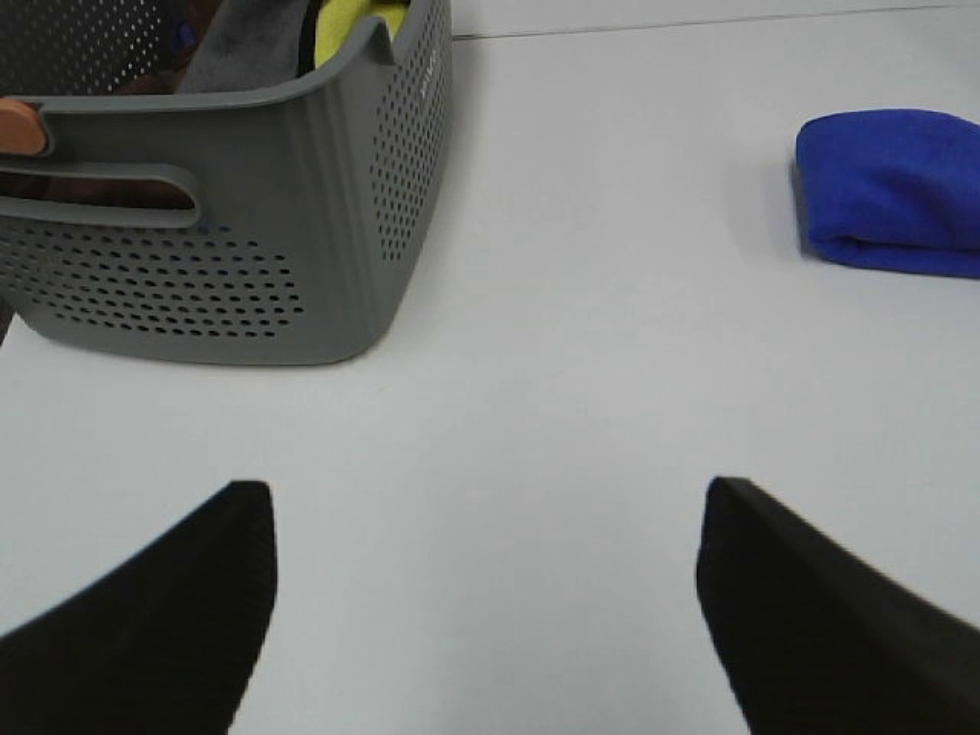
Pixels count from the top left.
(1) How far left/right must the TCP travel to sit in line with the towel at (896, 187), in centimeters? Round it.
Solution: 25 right
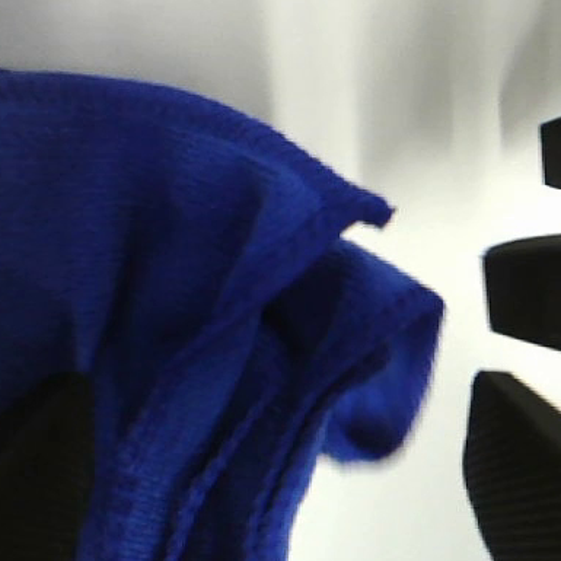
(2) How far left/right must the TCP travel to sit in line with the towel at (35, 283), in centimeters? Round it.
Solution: 4 left
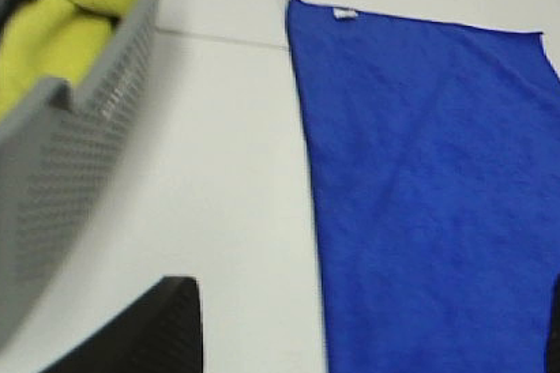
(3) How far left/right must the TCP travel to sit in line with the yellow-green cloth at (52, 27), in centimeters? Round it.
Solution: 20 left
